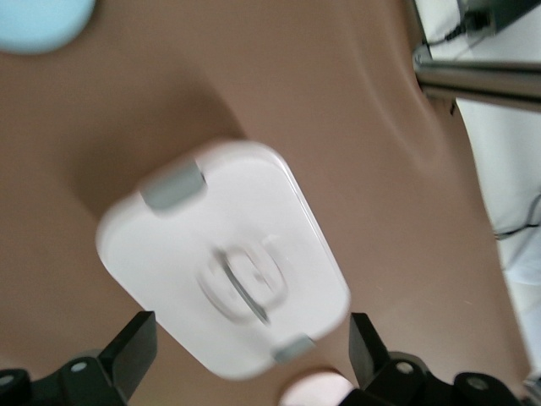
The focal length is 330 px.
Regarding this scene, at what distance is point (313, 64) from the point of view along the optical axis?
1.578ft

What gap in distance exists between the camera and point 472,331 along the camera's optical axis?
86.8 cm

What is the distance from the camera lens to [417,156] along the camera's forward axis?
0.594m

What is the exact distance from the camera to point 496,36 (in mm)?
531

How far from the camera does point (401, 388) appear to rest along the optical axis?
0.095 metres

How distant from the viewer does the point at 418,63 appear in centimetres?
52.1

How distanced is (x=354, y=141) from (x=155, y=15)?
1.122 ft

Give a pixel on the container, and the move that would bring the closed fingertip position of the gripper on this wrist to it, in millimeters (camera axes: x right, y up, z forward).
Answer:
[224,271], offset (-49, -17, 237)

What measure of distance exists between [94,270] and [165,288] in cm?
20.8

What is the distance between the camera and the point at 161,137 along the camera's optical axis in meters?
0.466

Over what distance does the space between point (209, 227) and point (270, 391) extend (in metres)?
0.559

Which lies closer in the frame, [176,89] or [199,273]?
[199,273]

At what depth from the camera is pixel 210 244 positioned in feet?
1.253

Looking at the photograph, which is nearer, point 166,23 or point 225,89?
point 166,23

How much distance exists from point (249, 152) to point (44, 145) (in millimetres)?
291

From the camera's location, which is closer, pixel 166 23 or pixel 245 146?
pixel 245 146

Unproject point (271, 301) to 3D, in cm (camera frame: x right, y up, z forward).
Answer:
(-0.2, -12.7, 44.0)

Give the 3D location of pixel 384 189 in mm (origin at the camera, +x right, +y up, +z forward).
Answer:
(205, 31, 604)
